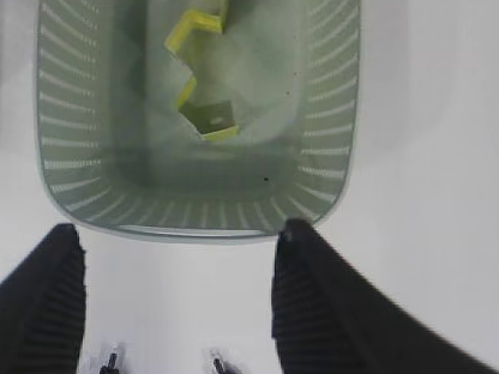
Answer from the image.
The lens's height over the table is 36.8 cm.
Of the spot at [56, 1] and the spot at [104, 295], the spot at [104, 295] is lower.
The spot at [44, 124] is 8.9 cm above the table.
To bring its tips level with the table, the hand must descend 24.6 cm.
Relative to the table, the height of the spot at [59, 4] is 7.0 cm.
